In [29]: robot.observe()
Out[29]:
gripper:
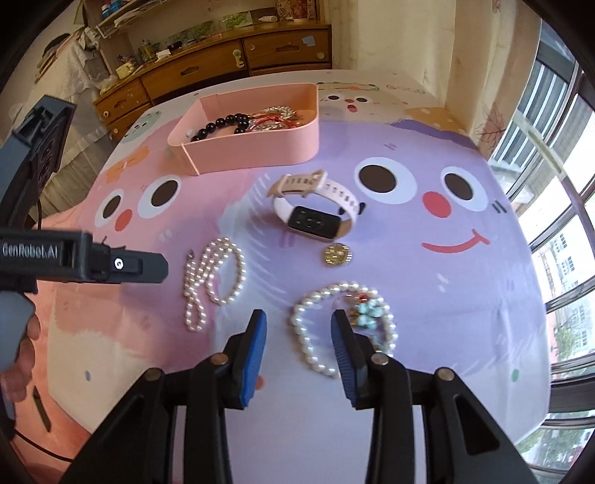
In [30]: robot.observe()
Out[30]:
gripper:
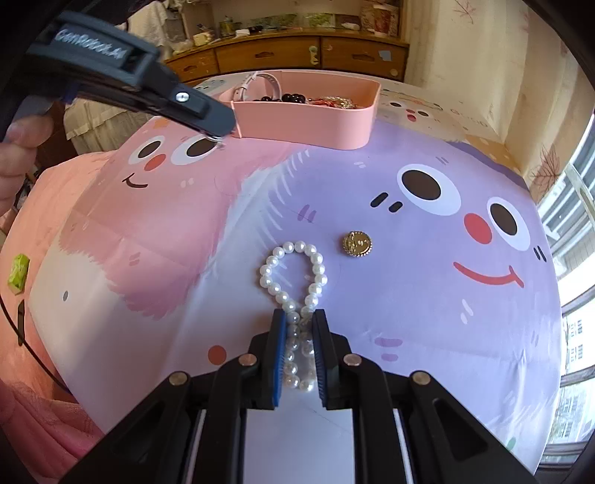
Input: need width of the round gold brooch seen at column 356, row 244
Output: 21 millimetres
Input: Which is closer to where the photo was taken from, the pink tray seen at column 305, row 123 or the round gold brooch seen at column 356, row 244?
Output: the round gold brooch
